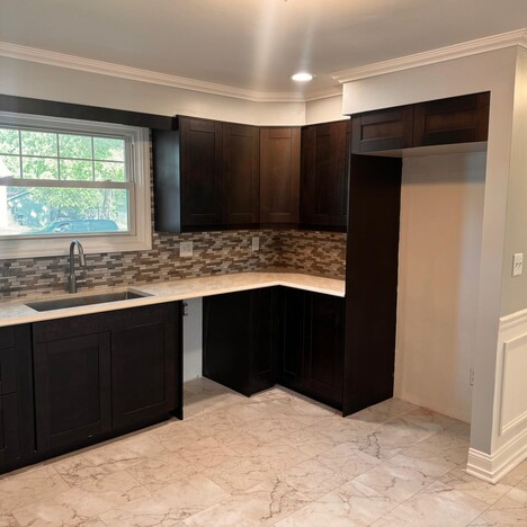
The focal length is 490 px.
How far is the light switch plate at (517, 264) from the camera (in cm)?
267.0
